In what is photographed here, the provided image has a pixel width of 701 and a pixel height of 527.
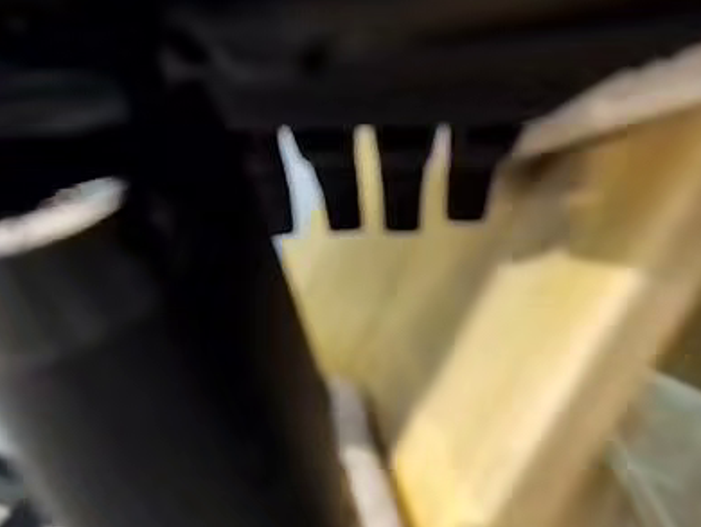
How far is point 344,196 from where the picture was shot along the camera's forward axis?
0.144 m

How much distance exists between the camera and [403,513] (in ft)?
0.565

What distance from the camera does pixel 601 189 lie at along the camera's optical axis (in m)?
0.126

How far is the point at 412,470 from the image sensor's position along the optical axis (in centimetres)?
18.1

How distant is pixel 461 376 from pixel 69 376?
0.135 meters

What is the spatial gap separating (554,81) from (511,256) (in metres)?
0.115

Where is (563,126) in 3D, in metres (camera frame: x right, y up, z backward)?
(0.053, 0.034, -0.129)

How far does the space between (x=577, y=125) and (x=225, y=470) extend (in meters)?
0.108

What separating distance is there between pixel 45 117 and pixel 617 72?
0.064m

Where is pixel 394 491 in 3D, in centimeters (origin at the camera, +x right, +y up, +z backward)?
(1.5, -7.7, -18.5)

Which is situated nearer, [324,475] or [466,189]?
[324,475]

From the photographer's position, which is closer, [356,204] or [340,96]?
[340,96]

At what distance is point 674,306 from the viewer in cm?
10.8

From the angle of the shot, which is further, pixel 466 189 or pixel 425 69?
pixel 466 189

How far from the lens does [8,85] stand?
5.6 cm

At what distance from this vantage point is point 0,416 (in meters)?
0.065

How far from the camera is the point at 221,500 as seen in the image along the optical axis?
72mm

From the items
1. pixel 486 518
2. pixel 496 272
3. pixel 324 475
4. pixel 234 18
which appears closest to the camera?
pixel 234 18

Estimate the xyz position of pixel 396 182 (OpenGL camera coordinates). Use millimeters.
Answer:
(12, 21, -137)

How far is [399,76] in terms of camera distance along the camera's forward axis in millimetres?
60

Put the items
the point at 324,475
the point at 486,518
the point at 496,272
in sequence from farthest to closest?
the point at 496,272, the point at 486,518, the point at 324,475

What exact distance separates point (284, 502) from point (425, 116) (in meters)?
0.057
